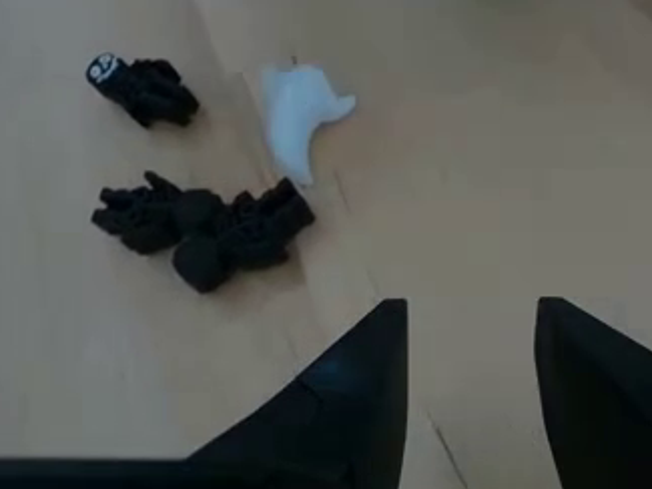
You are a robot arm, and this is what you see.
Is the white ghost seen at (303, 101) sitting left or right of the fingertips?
From what I can see, left.
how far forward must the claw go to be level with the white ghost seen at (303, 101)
8 centimeters in the pointing direction.
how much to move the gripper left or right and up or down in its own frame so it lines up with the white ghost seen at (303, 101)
Move 4 centimeters to the left and 2 centimeters up.
